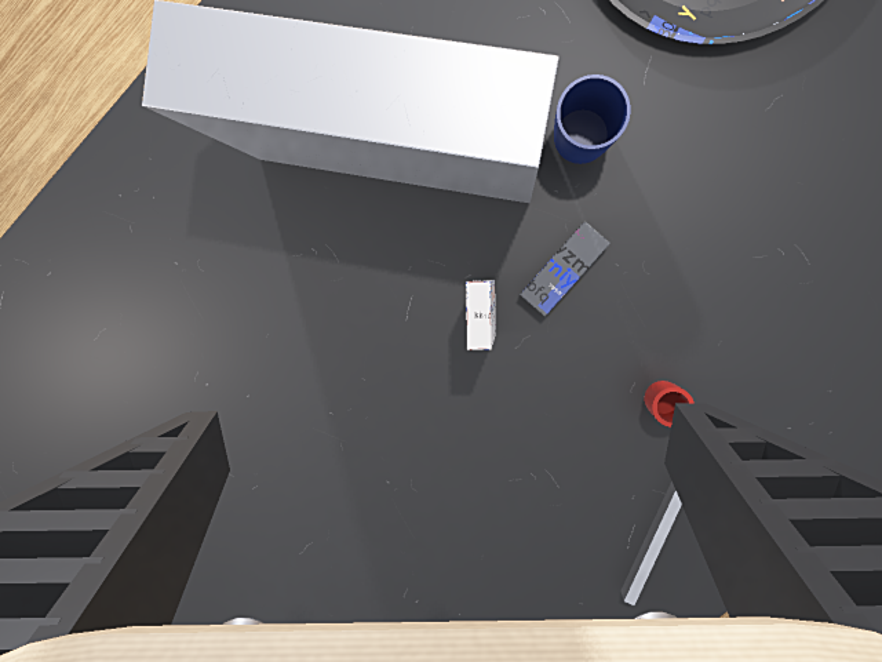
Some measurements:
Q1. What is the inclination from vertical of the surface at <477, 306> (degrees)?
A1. 90

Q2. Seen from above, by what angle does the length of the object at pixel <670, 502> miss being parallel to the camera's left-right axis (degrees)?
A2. 68

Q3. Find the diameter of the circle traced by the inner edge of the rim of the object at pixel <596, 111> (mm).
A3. 48

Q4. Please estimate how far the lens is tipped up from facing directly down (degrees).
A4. 8

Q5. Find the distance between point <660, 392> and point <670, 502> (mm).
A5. 102

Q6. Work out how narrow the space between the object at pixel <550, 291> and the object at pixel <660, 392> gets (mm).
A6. 109

